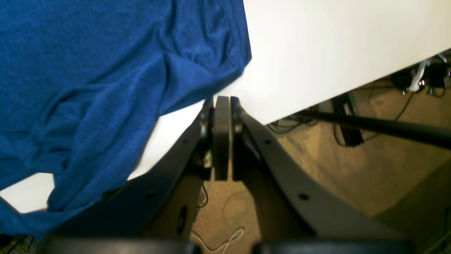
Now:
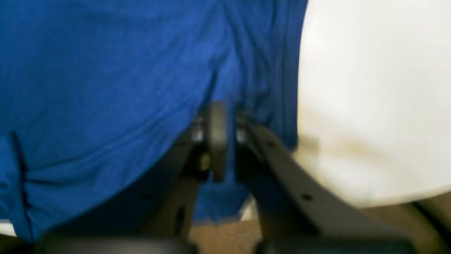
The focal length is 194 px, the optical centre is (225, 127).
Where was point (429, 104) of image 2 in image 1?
[320, 39]
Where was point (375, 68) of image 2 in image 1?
[280, 19]
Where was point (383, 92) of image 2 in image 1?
[290, 35]
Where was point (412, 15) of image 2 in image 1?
out of view
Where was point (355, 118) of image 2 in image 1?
[276, 56]
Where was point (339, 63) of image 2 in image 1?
[256, 18]
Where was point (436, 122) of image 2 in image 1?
[329, 52]
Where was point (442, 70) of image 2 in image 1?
[322, 15]
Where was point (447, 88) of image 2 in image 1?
[328, 27]
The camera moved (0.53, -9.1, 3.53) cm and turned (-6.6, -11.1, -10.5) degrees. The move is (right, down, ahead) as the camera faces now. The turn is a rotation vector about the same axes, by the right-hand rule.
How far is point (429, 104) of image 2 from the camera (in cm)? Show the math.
Match in image 1: (320, 39)
Lens distortion: small
Without the rotation = (320, 39) rotated by (6.6, 11.1, 10.5) degrees = (401, 23)
Disparity in y = 23 - 104 = -81 px
Pixels from centre = 23 - 127 = -104 px
Depth = (focal length * move down - pixels from centre * move ahead) / disparity = (194 * (-9.1) - (-104) * 3.53) / (-81) = (-1765.4 - (-367.12)) / (-81) = -1398.28 / (-81) = 17.3 cm
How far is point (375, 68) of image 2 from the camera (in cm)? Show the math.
Match in image 1: (280, 19)
Lens distortion: small
Without the rotation = (280, 19) rotated by (6.6, 11.1, 10.5) degrees = (355, -7)
Disparity in y = -7 - 68 = -75 px
Pixels from centre = -7 - 127 = -134 px
Depth = (focal length * move down - pixels from centre * move ahead) / disparity = (194 * (-9.1) - (-134) * 3.53) / (-75) = (-1765.4 - (-473.02)) / (-75) = -1292.38 / (-75) = 17.2 cm
